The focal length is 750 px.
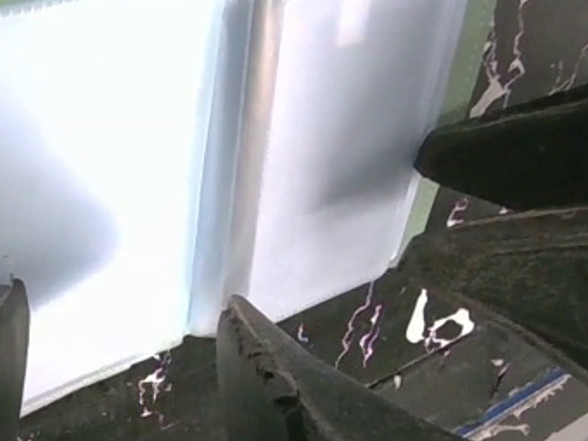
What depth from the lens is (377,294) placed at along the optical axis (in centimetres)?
25.6

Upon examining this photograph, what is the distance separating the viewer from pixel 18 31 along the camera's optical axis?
0.119 meters

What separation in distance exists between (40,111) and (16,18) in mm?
18

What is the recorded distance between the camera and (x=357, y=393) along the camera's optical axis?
9.6 cm

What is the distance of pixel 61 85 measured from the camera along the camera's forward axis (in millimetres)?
130

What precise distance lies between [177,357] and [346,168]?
0.227 ft

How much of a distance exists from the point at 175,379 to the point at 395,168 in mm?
84

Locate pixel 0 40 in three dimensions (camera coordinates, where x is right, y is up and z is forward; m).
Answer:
(-0.048, 0.030, 0.117)

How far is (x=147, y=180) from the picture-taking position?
15.6cm

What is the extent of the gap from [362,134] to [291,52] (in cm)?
3.6

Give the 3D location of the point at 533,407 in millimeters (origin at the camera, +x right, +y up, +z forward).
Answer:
(113, -91, 398)

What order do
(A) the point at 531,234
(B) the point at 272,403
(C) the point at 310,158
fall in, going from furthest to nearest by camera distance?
1. (C) the point at 310,158
2. (A) the point at 531,234
3. (B) the point at 272,403

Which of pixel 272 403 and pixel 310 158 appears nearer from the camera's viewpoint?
pixel 272 403

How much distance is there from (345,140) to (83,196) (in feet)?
0.229

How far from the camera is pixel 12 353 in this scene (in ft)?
0.388

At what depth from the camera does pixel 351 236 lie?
0.687 ft

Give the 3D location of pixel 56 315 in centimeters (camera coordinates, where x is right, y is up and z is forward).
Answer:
(-5.1, -2.1, 15.6)

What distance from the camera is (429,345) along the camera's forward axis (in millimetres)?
299

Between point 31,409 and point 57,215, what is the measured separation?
0.055 meters

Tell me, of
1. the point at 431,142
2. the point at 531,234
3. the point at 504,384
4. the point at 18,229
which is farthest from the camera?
the point at 504,384

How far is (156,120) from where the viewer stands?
0.150 meters

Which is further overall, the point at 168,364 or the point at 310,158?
the point at 168,364

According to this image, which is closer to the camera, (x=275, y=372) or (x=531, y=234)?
(x=275, y=372)
